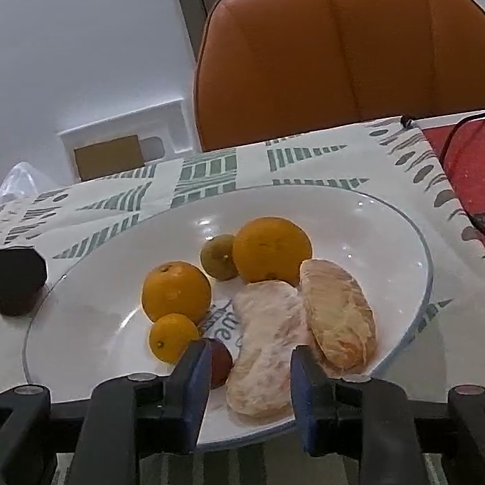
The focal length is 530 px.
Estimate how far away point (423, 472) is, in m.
0.06
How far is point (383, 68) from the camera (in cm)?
75.5
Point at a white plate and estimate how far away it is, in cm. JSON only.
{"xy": [401, 251], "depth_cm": 25.1}
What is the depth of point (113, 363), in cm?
26.8
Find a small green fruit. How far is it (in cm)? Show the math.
Pixel: (221, 254)
Edge pixels: (215, 236), (221, 281)
Apparent span = √((221 − 215)² + (281 − 236)²) = 45 px
True span ≈ 2.7 cm
Distance = focal length × true span ÷ apparent span = 530 × 2.7 ÷ 45 = 31.8 cm
